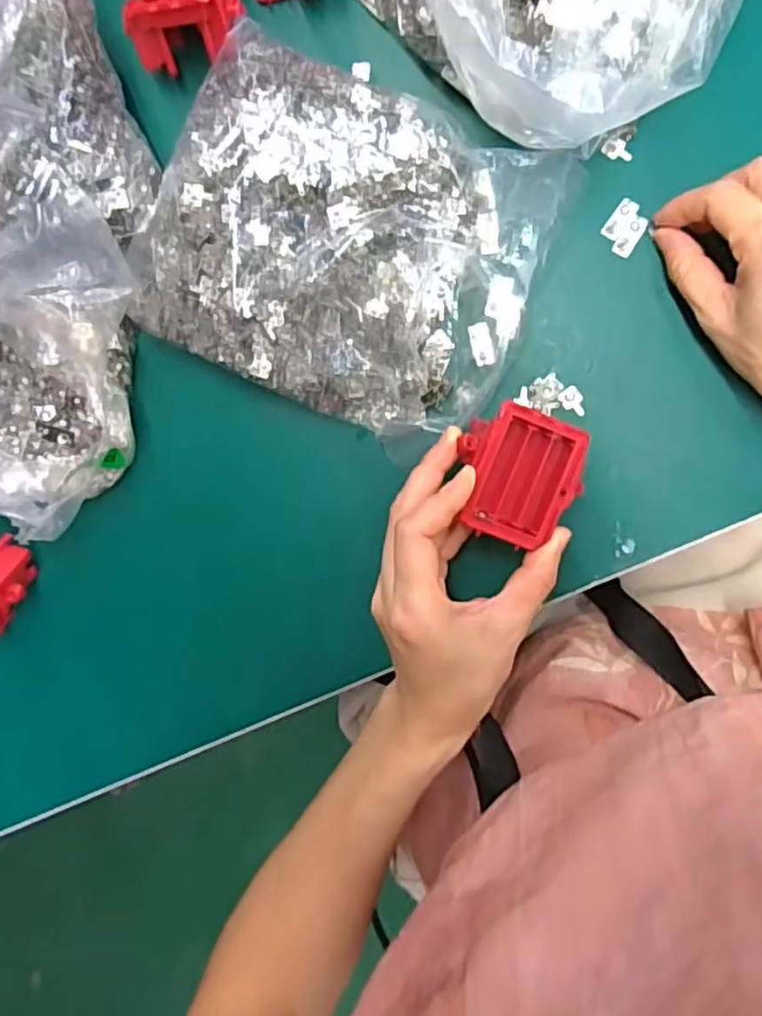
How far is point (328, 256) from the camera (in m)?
0.346
